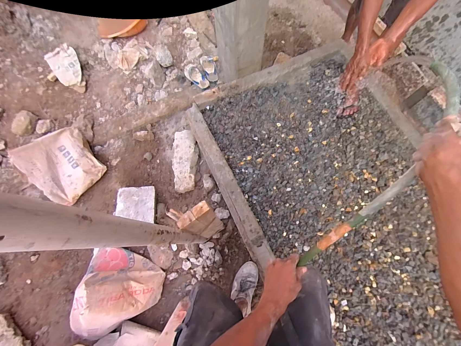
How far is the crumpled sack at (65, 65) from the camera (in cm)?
132.6
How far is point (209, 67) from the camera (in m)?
1.581
